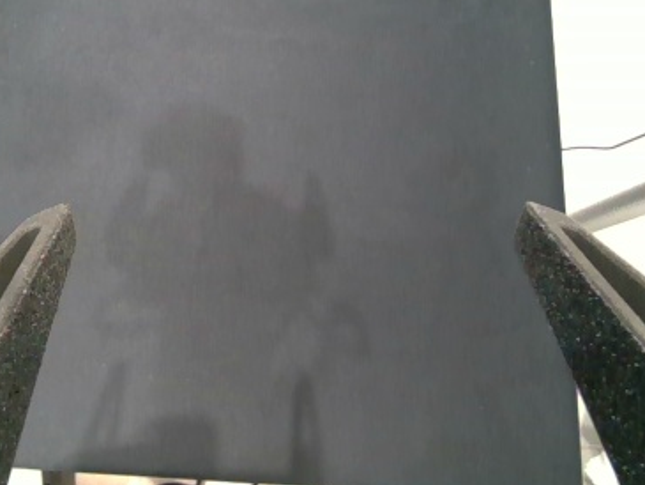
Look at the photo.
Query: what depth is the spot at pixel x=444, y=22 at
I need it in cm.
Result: 43.1 cm
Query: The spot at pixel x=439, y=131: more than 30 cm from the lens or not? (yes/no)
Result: Yes
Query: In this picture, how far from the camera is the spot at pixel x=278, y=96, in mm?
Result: 377 mm
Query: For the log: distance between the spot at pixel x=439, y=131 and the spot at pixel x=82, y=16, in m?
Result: 0.248 m
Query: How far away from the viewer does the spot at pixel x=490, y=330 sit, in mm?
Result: 380 mm
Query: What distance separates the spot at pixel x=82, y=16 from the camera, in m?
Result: 0.350 m
